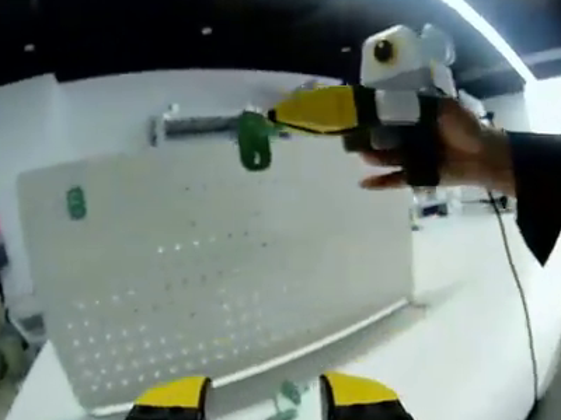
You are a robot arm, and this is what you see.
Q: Need the farther of the hook located at column 254, row 144 and the white pegboard located at column 230, row 272 from the camera. Tell me briefly.
A: the white pegboard
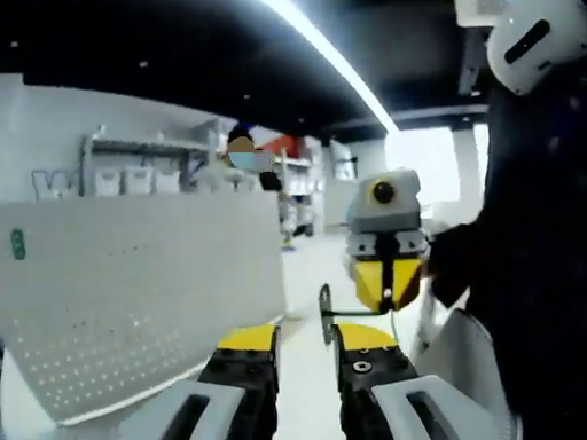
Q: Need the farther of the spot at column 232, row 242 and the white perforated mounting plate located at column 128, row 297 from the camera. Tell me briefly.
A: the spot at column 232, row 242
